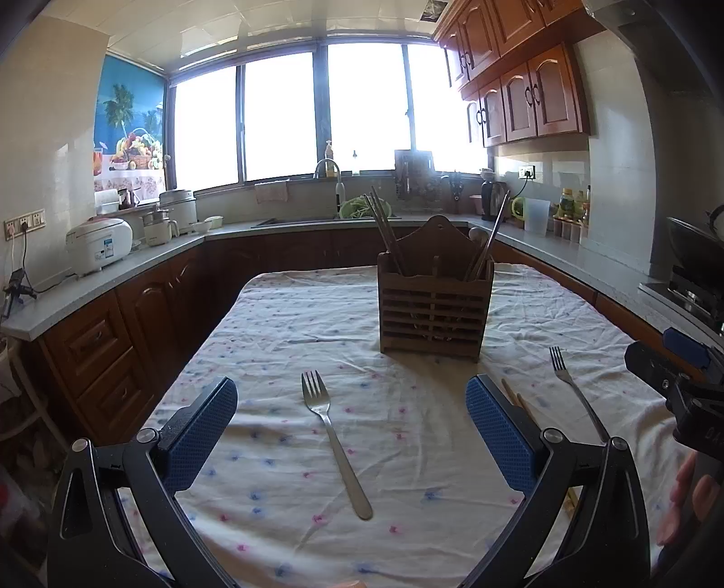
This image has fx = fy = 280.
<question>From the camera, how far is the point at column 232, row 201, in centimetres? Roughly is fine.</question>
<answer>183 centimetres.</answer>
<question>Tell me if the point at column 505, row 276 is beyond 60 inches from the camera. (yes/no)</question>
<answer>No.</answer>
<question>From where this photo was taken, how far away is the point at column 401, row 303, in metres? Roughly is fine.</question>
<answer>0.36 metres.</answer>
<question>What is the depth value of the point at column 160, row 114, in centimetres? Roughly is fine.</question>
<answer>155 centimetres.</answer>
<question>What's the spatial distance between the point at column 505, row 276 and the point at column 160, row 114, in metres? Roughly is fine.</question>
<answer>2.62 metres.</answer>
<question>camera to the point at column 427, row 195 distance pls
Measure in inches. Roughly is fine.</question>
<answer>65 inches.</answer>
